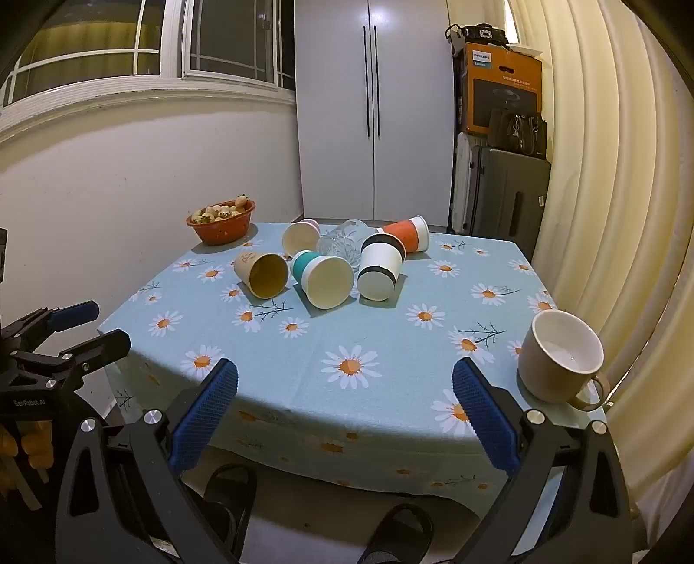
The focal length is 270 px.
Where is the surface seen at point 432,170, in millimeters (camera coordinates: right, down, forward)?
(553, -735, 1475)

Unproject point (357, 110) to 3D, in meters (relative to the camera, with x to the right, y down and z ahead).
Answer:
(0.083, -1.095, 1.378)

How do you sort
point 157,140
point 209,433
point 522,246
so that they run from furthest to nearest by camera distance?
point 522,246, point 157,140, point 209,433

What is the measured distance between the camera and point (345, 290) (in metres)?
0.381

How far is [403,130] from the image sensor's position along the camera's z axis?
54.54 inches

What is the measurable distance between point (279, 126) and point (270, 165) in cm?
27.8

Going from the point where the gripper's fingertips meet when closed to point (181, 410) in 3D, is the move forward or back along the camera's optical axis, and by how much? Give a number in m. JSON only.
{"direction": "back", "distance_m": 0.060}

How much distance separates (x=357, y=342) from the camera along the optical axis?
319 millimetres

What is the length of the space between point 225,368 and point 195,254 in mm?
576

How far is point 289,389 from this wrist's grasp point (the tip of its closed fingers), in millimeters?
162

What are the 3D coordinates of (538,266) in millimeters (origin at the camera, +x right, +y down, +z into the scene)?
(951, -107, 1041)

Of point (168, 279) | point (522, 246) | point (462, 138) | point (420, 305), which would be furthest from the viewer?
point (462, 138)

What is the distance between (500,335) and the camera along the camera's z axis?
31.0 cm

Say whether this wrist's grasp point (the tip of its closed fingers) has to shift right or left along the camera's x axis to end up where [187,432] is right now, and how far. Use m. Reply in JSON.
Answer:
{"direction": "left", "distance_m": 0.050}

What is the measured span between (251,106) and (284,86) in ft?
1.461

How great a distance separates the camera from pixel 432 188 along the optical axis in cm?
154.3

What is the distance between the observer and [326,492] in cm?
47.9

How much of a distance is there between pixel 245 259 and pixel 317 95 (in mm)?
1526

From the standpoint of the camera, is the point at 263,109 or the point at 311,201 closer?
the point at 263,109

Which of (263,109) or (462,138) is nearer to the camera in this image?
(263,109)

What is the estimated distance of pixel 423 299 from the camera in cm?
38.8

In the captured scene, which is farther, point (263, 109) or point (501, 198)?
point (263, 109)

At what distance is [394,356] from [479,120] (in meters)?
1.337

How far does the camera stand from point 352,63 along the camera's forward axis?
1.197 m

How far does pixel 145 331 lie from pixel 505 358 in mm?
518

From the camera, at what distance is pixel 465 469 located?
0.748ft

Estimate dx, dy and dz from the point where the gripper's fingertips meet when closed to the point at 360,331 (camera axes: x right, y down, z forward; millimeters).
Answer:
(20, 18, 207)
